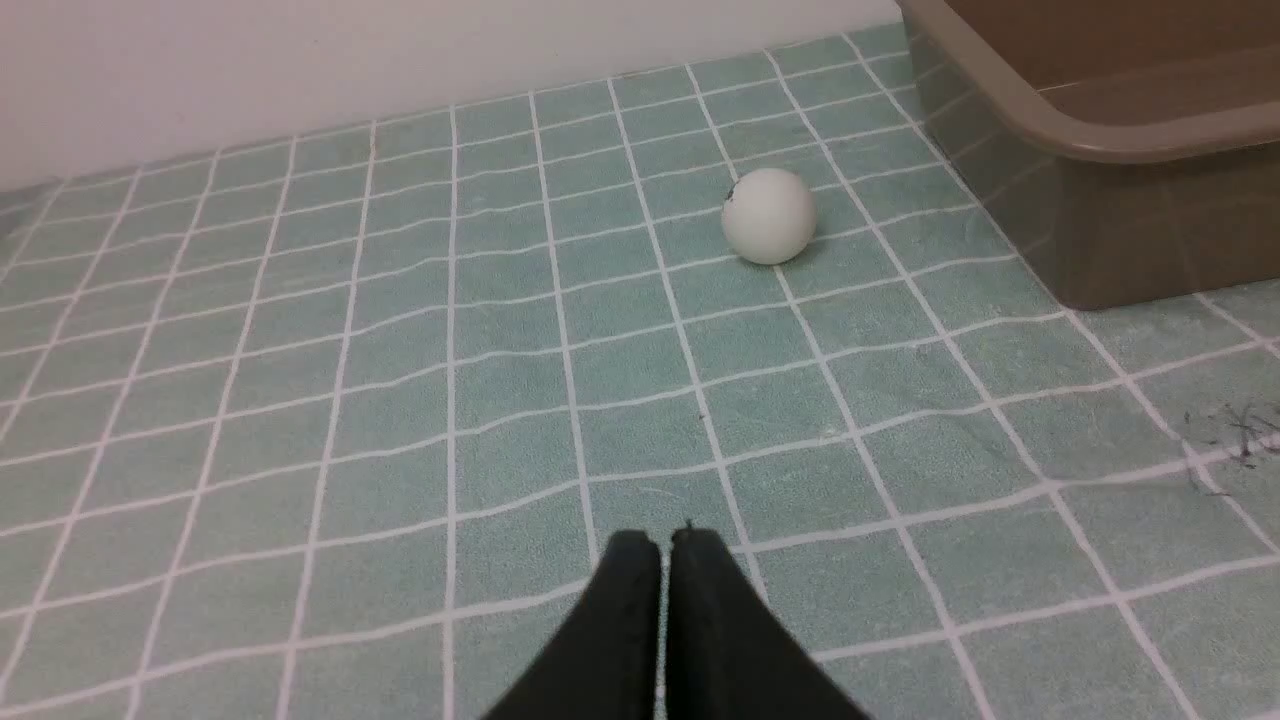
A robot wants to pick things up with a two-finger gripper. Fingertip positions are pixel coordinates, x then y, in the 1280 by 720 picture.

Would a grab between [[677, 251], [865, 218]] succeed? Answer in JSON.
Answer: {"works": true}

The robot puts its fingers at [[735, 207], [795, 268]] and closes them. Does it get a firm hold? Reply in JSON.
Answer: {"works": true}

